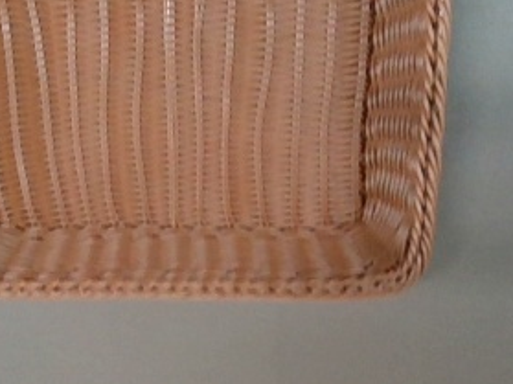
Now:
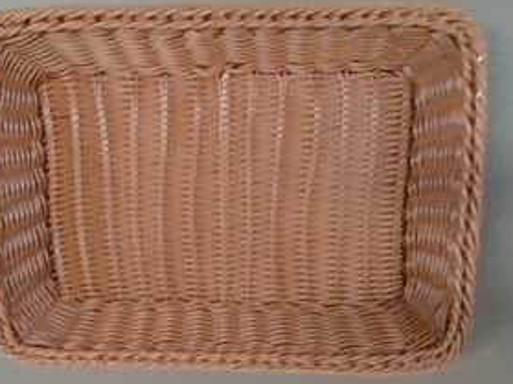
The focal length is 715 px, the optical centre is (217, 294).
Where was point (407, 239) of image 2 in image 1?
[366, 157]
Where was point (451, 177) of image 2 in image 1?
[412, 88]
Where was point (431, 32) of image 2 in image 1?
out of view
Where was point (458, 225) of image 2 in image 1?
[419, 140]
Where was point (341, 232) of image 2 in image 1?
[296, 150]
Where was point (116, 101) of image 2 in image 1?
[50, 8]
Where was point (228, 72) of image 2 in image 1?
out of view
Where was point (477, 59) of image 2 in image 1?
out of view
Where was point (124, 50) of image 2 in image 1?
out of view
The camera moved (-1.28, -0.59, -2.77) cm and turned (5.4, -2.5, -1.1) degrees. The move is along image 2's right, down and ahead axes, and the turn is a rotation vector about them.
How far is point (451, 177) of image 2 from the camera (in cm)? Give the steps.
In image 1: (412, 88)
Lens distortion: small
Without the rotation = (412, 88) rotated by (-5.4, 2.5, 1.1) degrees = (444, 161)
Shift in y = 161 - 177 = -16 px
Pixels from centre = 161 - 294 = -133 px
Depth = (focal length * move down - pixels from centre * move ahead) / shift = (715 * (-0.59) - (-133) * (-2.77)) / (-16) = (-421.85 - 368.41) / (-16) = -790.26 / (-16) = 49.4 cm
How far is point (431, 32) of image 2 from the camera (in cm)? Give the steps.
In image 1: out of view, so can't triangulate
Depth: about 45.7 cm
